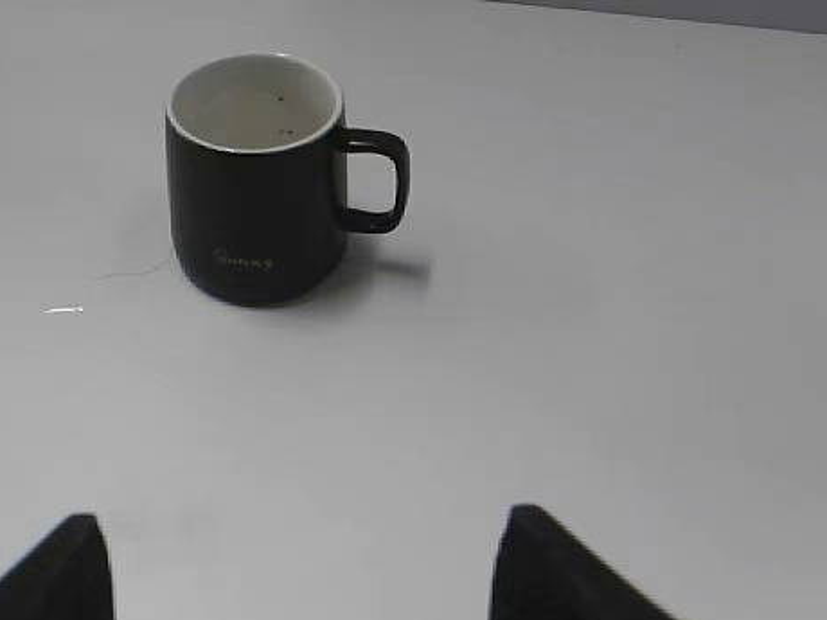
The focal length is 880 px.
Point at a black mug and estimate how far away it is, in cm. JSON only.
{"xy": [256, 175], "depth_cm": 37.0}
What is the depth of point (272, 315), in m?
0.424
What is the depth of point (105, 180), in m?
0.481
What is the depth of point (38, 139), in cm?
50.1
